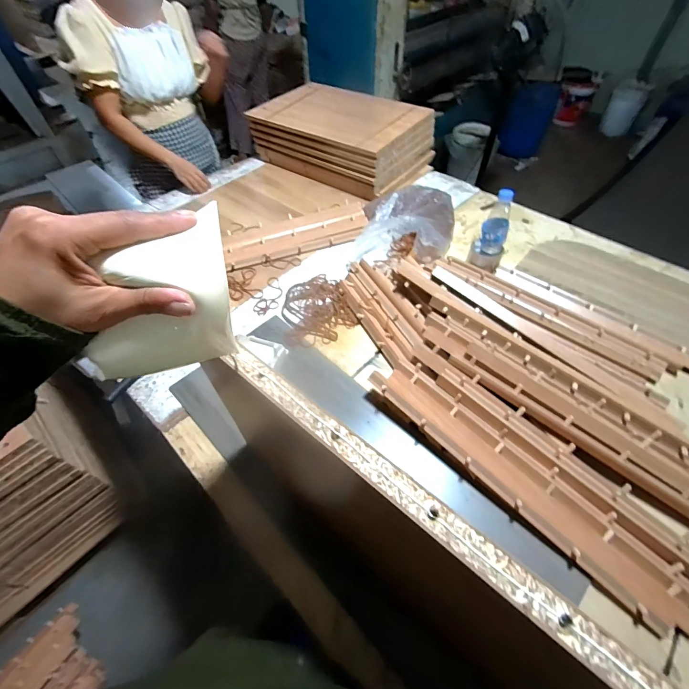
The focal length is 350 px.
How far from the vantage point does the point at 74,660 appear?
0.928 metres

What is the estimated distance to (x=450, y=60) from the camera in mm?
2045

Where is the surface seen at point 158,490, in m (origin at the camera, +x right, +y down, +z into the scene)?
(-0.702, 0.551, 1.309)

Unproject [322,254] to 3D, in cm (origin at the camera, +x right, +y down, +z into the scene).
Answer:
(-6.2, -25.9, 100.0)

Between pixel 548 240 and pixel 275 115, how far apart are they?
3.329 feet

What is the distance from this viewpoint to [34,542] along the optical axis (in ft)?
3.373

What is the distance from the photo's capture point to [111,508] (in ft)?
4.006

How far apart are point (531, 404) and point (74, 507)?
1313mm

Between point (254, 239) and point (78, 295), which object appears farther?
point (254, 239)

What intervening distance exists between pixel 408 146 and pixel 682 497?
3.755 ft

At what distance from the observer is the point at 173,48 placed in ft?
3.687

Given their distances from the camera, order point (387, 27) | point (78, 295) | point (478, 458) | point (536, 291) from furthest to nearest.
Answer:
point (387, 27) > point (536, 291) > point (478, 458) > point (78, 295)

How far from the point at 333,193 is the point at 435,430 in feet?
3.227

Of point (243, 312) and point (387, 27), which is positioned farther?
point (387, 27)

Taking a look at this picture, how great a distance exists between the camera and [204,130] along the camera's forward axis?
1.316 meters

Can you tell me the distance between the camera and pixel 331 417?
12.05 inches

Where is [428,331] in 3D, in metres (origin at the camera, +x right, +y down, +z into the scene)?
(0.179, -0.027, 0.744)

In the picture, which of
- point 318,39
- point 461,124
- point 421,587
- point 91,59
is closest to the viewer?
point 421,587

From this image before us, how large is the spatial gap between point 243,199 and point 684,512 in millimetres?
1405

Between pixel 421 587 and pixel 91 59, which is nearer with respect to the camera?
pixel 421 587

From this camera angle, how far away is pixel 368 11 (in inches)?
65.58

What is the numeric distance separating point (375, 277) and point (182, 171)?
0.825 metres

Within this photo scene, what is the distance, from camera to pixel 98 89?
1067mm
